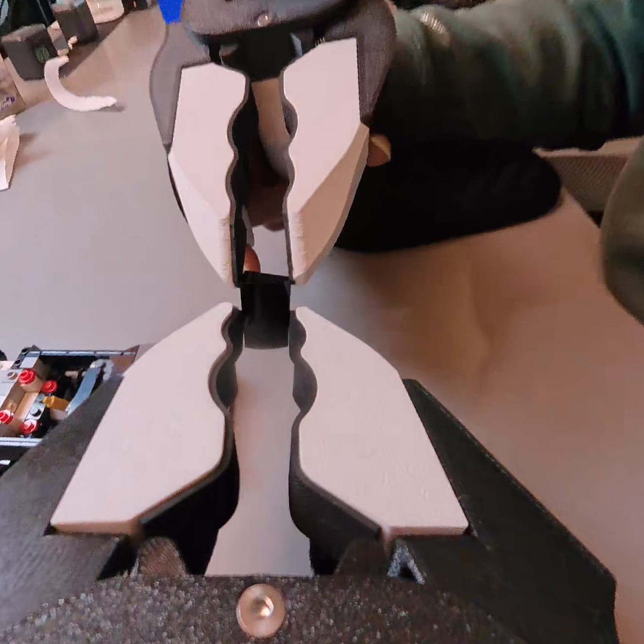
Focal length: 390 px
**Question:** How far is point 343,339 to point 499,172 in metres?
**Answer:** ~0.259 meters.

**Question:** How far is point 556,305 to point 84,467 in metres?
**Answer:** ~0.263 meters.

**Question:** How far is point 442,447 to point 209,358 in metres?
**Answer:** ~0.057 meters.

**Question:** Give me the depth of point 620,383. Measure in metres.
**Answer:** ~0.220 meters.

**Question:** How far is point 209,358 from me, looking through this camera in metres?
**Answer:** ~0.096 meters.

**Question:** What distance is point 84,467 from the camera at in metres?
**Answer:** ~0.064 meters.

